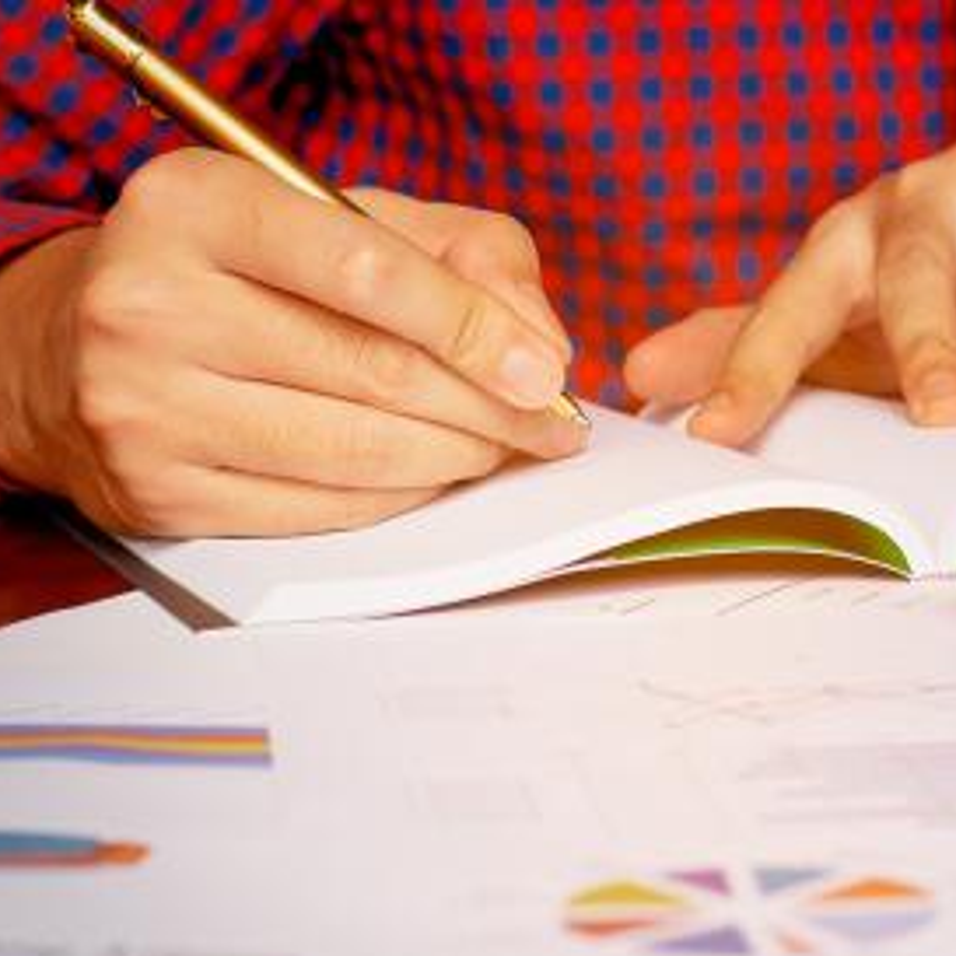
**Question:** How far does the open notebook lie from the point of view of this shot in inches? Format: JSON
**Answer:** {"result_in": 26.9}

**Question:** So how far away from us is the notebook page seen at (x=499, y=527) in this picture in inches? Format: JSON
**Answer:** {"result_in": 27.5}

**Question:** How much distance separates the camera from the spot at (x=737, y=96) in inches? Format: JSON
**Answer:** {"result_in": 41.3}

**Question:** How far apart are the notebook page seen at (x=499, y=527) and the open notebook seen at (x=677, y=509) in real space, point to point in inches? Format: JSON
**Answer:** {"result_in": 1.7}

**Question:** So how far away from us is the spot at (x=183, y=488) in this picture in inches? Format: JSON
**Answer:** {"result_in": 28.7}

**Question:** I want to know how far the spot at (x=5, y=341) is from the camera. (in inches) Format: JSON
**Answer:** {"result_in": 31.9}

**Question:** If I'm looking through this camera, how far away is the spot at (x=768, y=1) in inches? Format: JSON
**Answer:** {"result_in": 40.8}

